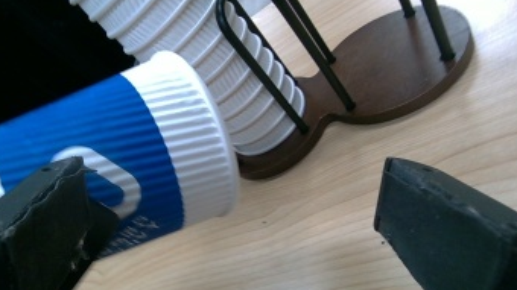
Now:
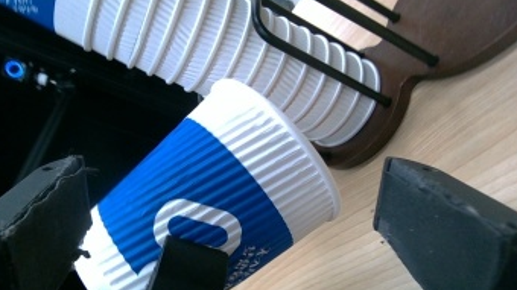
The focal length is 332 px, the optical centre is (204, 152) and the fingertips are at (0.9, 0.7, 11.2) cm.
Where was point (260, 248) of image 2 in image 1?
[152, 221]
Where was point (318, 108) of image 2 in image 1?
[247, 114]
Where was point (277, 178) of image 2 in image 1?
[189, 157]
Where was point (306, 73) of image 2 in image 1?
[247, 77]
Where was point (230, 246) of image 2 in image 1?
[123, 210]
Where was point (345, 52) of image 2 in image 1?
[284, 73]
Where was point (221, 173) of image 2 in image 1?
[137, 136]
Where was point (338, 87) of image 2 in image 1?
[269, 101]
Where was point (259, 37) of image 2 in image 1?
[216, 25]
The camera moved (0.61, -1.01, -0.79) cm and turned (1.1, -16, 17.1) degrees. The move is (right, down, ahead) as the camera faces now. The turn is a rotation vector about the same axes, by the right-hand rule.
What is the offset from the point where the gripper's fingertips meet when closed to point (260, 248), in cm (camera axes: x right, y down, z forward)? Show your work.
Match in image 1: (152, 221)
Lens distortion: small
Without the rotation = (152, 221) rotated by (-1.1, 16, -17.1) degrees = (268, 226)
Parallax in y = 226 − 248 = -22 px
Pixels from centre = 226 − 152 = 74 px
Depth = (focal length × move down − pixels from centre × move ahead) ÷ parallax = (332 × (-1.01) − 74 × (-0.79)) ÷ (-22) = (-335.32 − (-58.46)) ÷ (-22) = -276.86 ÷ (-22) = 12.6 cm
Right of the camera = (x − centre x) × depth ÷ focal length = (260 − 204) × 12.6 ÷ 332 = 2.1 cm
Down from the camera = (y − centre y) × depth ÷ focal length = (248 − 152) × 12.6 ÷ 332 = 3.6 cm
Offset = (right, down, depth) − fingertips = (2.1, 3.6, 12.6) − (0.9, 0.7, 11.2) = (1.2, 2.9, 1.4) cm
Between the fingers? no
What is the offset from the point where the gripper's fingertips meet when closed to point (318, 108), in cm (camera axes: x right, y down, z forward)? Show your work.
Match in image 1: (247, 114)
Lens distortion: small
Without the rotation = (247, 114) rotated by (-1.1, 16, -17.1) degrees = (332, 92)
Parallax in y = 92 − 108 = -16 px
Pixels from centre = 92 − 152 = -60 px
Depth = (focal length × move down − pixels from centre × move ahead) ÷ parallax = (332 × (-1.01) − (-60) × (-0.79)) ÷ (-16) = (-335.32 − 47.4) ÷ (-16) = -382.72 ÷ (-16) = 23.9 cm
Right of the camera = (x − centre x) × depth ÷ focal length = (318 − 204) × 23.9 ÷ 332 = 8.2 cm
Down from the camera = (y − centre y) × depth ÷ focal length = (108 − 152) × 23.9 ÷ 332 = -3.2 cm
Offset = (right, down, depth) − fingertips = (8.2, -3.2, 23.9) − (0.9, 0.7, 11.2) = (7.3, -3.9, 12.7) cm
Between the fingers? no
